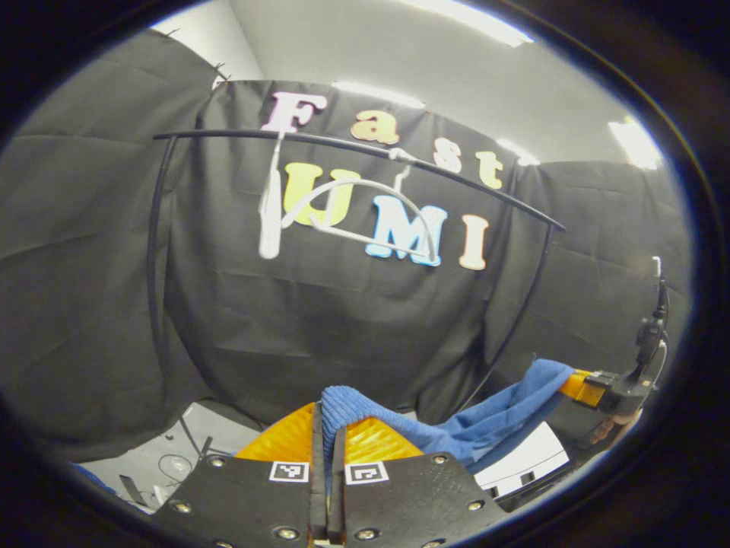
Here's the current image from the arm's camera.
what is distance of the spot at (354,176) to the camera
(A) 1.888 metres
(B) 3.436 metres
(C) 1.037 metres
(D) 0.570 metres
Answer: C
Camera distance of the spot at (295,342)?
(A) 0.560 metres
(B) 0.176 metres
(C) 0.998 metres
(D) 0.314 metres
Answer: C
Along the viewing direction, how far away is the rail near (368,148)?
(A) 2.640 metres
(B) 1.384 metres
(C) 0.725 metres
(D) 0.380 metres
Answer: D
